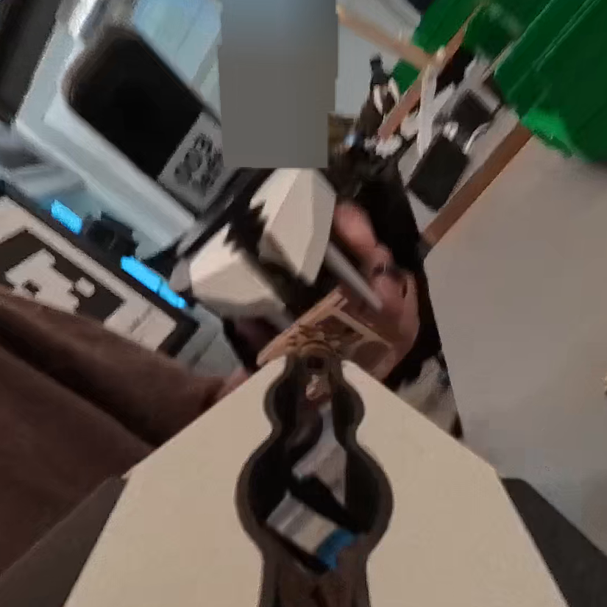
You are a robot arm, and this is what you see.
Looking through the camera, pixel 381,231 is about 113.9 centimeters away.
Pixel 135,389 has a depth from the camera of 41.6 centimeters.
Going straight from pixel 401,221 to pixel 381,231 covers 8.9 centimeters.
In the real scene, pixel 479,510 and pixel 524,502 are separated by 0.8 centimeters, point to point.
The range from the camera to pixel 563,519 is 8.1 centimeters.
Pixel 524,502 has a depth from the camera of 8.5 centimeters.
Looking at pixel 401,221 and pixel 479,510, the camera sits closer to pixel 479,510.
